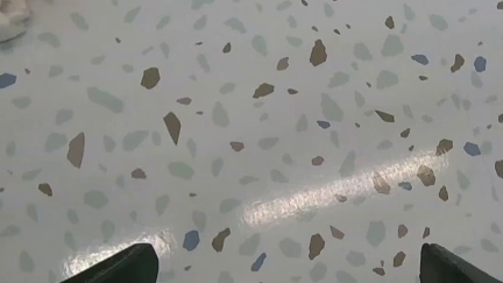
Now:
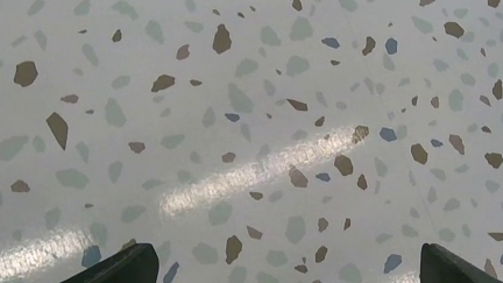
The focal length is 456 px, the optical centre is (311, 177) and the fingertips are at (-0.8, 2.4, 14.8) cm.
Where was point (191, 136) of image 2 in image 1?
[285, 140]
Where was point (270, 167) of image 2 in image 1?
[355, 172]
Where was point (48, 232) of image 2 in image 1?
[158, 215]
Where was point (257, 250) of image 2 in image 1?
[338, 250]
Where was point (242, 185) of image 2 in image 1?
[328, 187]
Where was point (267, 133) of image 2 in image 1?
[354, 141]
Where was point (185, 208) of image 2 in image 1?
[275, 204]
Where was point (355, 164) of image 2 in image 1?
[438, 176]
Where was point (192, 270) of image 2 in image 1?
[278, 262]
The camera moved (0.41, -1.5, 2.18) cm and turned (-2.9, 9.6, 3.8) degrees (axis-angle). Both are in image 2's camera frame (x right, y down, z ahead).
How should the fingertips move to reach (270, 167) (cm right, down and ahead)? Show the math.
Same point in image 1: (355, 172)
Lens distortion: small
With the camera's turn undone = (355, 172) rotated by (2.9, -9.6, -3.8) degrees = (277, 149)
Disparity in y = 149 − 167 = -18 px
Pixels from centre = 149 − 177 = -28 px
Depth = (focal length × move down − pixels from centre × move ahead) / disparity = (456 × (-1.5) − (-28) × 2.18) / (-18) = (-684 − (-61.04)) / (-18) = -622.96 / (-18) = 34.6 cm
Right of the camera = (x − centre x) × depth / focal length = (270 − 311) × 34.6 / 456 = -3.1 cm
Down from the camera = (y − centre y) × depth / focal length = (167 − 177) × 34.6 / 456 = -0.8 cm
From the fingertips = (right, down, depth) − fingertips = (-3.1, -0.8, 34.6) − (-0.8, 2.4, 14.8) = (-2.3, -3.2, 19.8) cm
Between the fingers? no
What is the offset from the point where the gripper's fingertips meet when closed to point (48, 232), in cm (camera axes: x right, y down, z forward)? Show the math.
Same point in image 1: (158, 215)
Lens distortion: small
With the camera's turn undone = (158, 215) rotated by (2.9, -9.6, -3.8) degrees = (70, 207)
Disparity in y = 207 − 232 = -25 px
Pixels from centre = 207 − 177 = 30 px
Depth = (focal length × move down − pixels from centre × move ahead) / disparity = (456 × (-1.5) − 30 × 2.18) / (-25) = (-684 − 65.4) / (-25) = -749.4 / (-25) = 30.0 cm
Right of the camera ≈ -17.5 cm
Down from the camera ≈ 3.7 cm
From the fingertips = (right, down, depth) − fingertips = (-17.5, 3.7, 30.0) − (-0.8, 2.4, 14.8) = (-16.7, 1.3, 15.2) cm
Between the fingers? no
